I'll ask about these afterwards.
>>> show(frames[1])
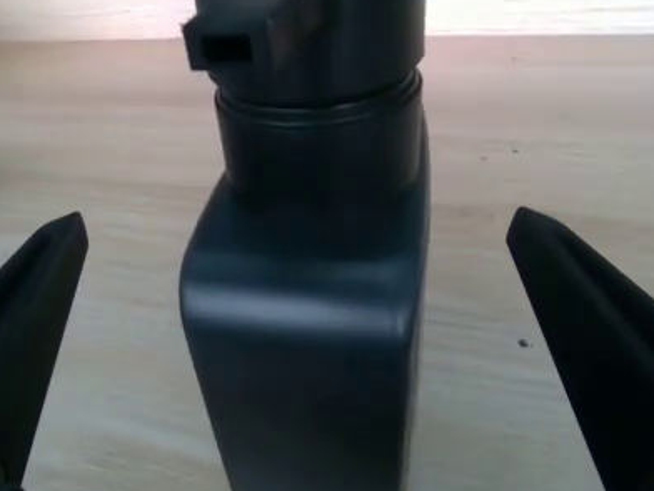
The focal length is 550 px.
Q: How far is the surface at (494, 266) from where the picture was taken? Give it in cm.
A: Roughly 22.7 cm from the viewpoint.
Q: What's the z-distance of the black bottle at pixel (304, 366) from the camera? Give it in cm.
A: It's 8.4 cm away.
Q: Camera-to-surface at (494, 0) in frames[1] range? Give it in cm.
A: About 38.3 cm.
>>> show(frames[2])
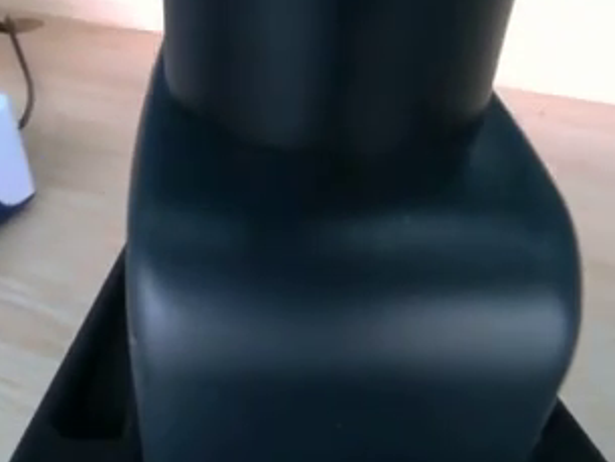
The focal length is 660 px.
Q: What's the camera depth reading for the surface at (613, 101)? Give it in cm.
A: The depth is 52.3 cm.
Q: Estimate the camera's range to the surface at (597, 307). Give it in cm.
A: The depth is 34.4 cm.
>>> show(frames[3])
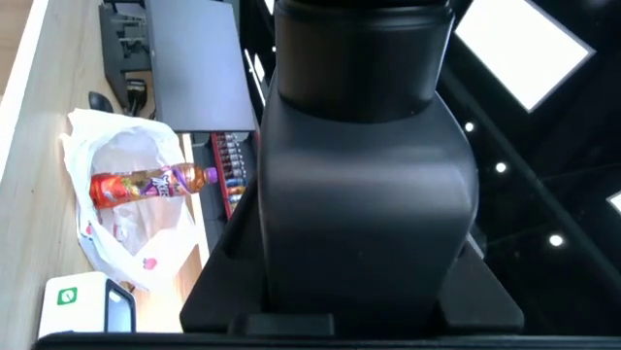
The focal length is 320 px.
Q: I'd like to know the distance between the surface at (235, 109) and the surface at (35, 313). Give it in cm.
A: Estimated: 78.1 cm.
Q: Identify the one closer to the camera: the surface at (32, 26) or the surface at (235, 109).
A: That's the surface at (32, 26).
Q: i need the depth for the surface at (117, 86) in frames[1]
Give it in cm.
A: 40.2 cm, roughly.
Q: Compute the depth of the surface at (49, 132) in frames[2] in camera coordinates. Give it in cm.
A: Maybe 47.5 cm.
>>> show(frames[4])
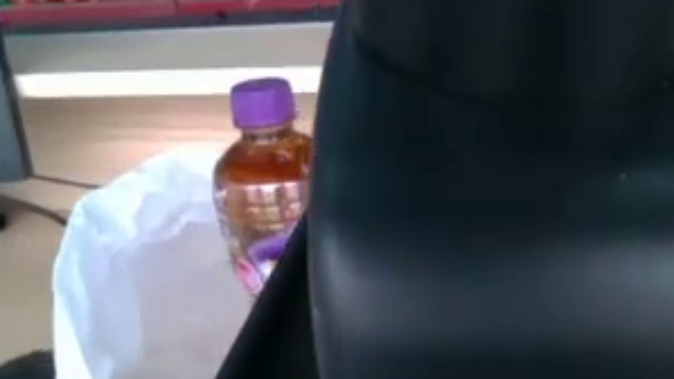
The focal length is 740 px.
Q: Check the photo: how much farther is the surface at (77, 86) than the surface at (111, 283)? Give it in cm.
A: by 20.4 cm
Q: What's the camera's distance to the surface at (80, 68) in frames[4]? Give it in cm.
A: It's about 60.6 cm away.
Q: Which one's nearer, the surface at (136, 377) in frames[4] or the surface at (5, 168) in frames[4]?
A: The surface at (136, 377) in frames[4], I think.
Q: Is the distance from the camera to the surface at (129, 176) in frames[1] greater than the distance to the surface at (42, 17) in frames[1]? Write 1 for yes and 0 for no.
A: 0
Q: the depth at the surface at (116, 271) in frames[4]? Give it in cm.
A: It's roughly 39.9 cm from the lens.
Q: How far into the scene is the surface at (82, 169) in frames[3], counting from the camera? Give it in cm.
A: The depth is 45.0 cm.
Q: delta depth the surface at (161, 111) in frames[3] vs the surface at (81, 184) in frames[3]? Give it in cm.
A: About 45.1 cm further away.
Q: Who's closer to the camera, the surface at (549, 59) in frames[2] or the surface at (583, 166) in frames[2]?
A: The surface at (583, 166) in frames[2] is nearer the lens.
